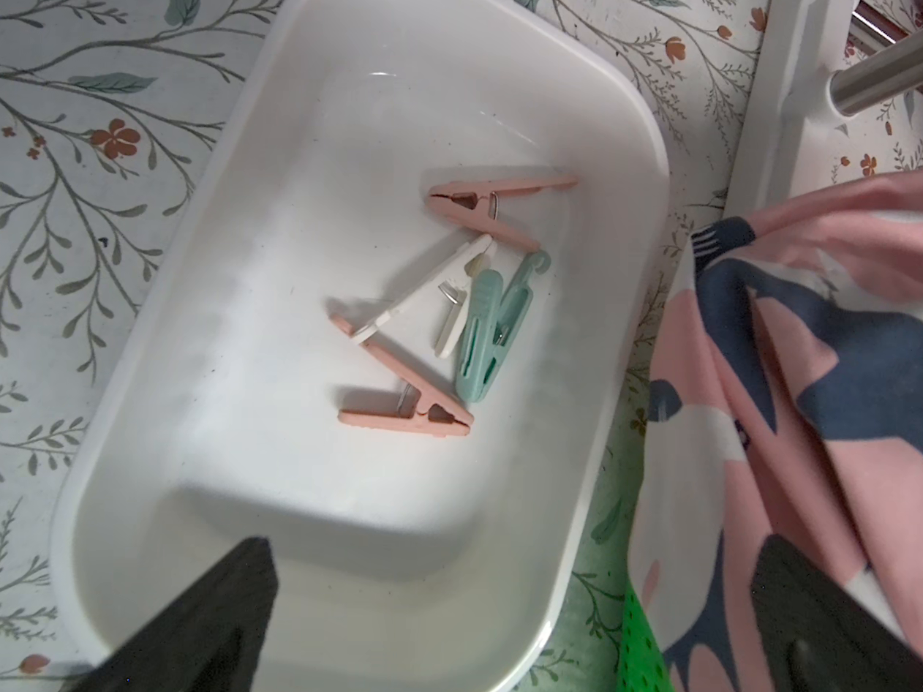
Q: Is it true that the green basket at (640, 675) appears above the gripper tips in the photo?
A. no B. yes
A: A
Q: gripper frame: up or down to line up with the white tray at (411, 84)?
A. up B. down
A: A
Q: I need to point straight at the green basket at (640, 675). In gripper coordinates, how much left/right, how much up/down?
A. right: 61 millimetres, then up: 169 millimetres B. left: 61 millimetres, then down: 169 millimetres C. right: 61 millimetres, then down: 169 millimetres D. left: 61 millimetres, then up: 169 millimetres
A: C
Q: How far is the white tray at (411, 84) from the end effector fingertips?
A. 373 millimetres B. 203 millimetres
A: B
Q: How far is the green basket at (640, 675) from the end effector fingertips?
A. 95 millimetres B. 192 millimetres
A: B
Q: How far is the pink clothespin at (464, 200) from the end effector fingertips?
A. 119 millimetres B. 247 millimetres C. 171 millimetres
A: C
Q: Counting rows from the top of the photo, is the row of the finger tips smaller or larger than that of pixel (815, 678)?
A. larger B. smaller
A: B
